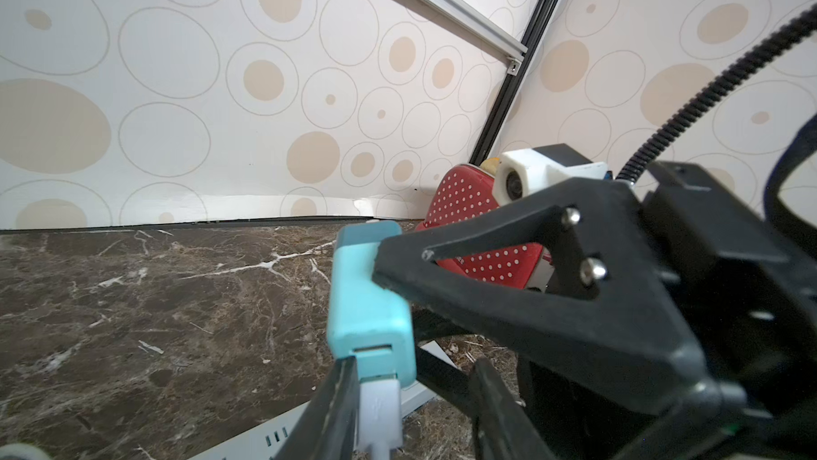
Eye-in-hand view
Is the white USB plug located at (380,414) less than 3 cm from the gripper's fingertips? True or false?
true

